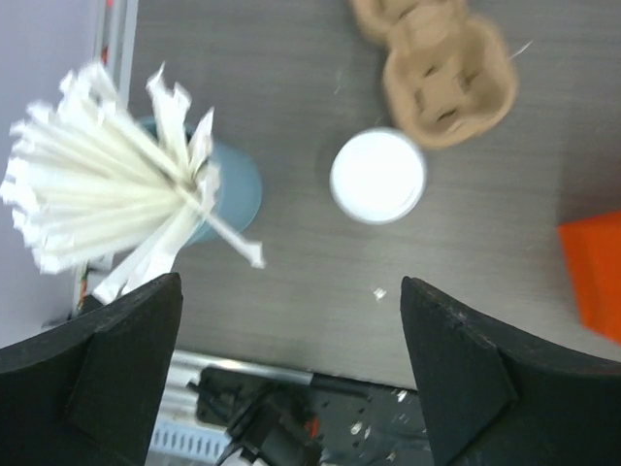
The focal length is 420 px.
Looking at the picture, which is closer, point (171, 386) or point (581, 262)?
point (581, 262)

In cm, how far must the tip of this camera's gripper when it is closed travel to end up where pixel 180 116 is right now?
17.1

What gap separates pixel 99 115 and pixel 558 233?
44.3 centimetres

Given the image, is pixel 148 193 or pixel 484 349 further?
pixel 148 193

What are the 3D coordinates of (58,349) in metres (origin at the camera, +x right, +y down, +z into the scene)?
(-0.049, 0.023, 0.080)

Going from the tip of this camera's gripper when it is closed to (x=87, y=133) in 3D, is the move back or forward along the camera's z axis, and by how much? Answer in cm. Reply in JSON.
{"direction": "forward", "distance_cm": 13.6}

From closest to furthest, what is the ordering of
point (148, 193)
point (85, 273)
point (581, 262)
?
point (148, 193) → point (581, 262) → point (85, 273)

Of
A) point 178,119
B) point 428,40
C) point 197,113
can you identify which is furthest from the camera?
point 197,113

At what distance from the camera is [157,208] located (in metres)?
0.35

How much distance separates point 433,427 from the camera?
0.12m

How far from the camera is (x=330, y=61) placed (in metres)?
0.46

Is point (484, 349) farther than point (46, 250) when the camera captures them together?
No

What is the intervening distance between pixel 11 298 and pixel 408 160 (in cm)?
46.2

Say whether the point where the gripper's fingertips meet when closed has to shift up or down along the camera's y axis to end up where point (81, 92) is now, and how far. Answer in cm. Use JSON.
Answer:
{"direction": "up", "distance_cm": 11.0}

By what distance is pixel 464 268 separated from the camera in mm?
458

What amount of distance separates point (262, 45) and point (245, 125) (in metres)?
0.09

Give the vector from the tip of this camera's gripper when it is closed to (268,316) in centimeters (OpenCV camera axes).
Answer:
(-4.2, 7.8, 33.7)

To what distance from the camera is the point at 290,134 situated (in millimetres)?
471

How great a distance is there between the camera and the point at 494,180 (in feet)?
1.48

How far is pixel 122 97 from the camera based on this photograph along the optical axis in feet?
1.63

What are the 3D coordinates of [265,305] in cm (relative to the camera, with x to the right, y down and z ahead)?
(-5.3, 8.4, 48.5)

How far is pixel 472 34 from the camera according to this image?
378mm

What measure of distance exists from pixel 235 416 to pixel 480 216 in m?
0.32

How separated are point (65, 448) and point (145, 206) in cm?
29.3

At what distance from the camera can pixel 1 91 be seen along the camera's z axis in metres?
0.41

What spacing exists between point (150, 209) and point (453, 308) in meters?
0.29

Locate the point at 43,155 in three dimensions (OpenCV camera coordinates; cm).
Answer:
(-18.0, -5.2, 27.5)
